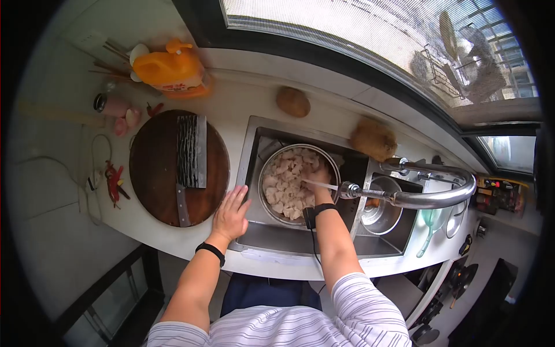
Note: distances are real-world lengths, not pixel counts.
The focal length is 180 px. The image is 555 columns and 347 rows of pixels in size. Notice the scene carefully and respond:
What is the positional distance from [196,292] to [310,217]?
383 mm

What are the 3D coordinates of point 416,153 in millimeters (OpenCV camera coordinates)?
(542, -64, 529)

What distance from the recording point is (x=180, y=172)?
426 millimetres

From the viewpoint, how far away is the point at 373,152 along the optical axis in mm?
479

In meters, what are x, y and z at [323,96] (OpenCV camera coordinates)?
(0.129, -0.204, 0.454)

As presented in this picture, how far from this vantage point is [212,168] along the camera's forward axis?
1.456ft

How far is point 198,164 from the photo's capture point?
43.4 cm

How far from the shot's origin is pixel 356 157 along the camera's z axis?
718 mm

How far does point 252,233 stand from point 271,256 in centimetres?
16.1

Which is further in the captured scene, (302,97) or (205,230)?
(205,230)

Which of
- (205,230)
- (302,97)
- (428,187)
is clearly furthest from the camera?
(428,187)

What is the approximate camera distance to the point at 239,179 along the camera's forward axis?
1.606 ft

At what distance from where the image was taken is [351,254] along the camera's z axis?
0.364 m

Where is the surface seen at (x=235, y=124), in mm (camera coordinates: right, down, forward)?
(-116, -127, 478)

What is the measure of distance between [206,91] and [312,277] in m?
0.676

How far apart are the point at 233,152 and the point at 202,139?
9.6cm

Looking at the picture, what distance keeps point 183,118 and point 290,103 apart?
11.23 inches

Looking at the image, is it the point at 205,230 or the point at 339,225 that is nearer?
the point at 339,225

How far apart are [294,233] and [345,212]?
0.246 meters

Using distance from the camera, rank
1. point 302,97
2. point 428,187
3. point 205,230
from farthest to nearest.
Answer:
1. point 428,187
2. point 205,230
3. point 302,97

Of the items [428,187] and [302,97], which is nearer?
[302,97]

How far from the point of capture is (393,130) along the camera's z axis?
46.5 centimetres

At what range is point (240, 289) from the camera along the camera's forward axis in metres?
0.520
